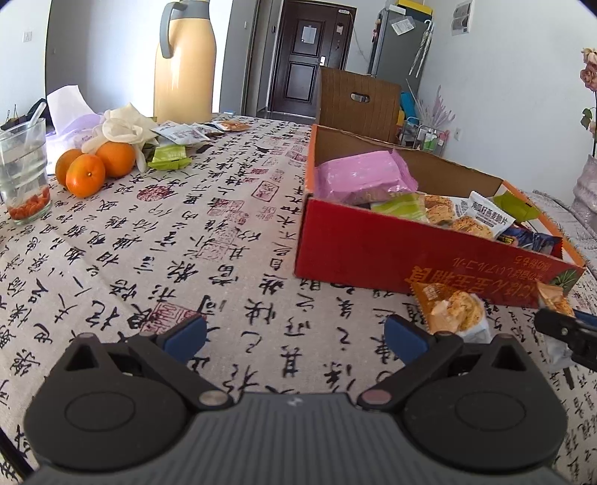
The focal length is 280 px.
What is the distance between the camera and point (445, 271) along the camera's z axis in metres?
0.19

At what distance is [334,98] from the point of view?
1.02 m

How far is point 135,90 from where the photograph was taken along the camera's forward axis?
2250 mm

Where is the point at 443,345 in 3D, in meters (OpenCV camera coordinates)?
(0.050, 0.033, 0.082)

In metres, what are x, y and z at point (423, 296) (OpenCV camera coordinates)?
(0.095, 0.035, 0.190)

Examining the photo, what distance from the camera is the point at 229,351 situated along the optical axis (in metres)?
0.15

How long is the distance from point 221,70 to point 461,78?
6.798 ft

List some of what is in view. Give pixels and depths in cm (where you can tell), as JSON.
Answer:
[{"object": "glass", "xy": [24, 172]}, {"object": "yellow thermos jug", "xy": [185, 63], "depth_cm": 43.3}]

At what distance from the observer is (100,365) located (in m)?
0.06

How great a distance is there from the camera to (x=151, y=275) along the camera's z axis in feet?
0.61

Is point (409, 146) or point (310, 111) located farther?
point (310, 111)

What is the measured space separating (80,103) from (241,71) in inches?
117.82

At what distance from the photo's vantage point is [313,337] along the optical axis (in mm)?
170

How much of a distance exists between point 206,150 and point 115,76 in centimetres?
305.7

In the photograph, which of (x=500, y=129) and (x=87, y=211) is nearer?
(x=87, y=211)

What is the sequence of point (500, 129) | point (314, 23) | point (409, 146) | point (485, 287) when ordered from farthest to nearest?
point (314, 23), point (409, 146), point (500, 129), point (485, 287)

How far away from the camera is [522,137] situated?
0.93m

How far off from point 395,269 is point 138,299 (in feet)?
0.60
